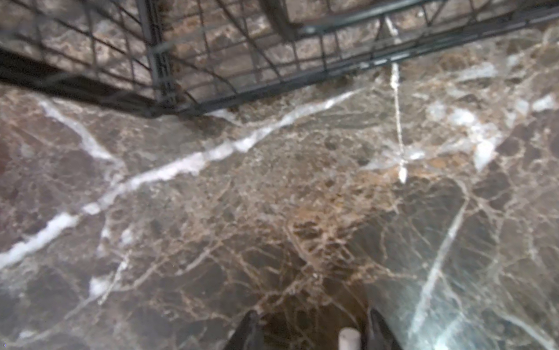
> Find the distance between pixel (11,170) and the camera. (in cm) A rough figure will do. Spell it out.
Eleven centimetres.
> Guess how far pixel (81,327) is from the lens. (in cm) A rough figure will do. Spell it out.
Eleven centimetres.
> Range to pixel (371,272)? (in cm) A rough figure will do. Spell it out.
Nine centimetres.
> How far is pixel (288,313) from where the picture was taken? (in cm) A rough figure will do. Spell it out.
Ten centimetres.
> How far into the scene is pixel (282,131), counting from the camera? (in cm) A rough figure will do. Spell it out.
Nine centimetres.
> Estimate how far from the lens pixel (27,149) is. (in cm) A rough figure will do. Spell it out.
Eleven centimetres.
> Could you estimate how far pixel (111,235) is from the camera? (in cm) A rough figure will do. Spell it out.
Eleven centimetres.
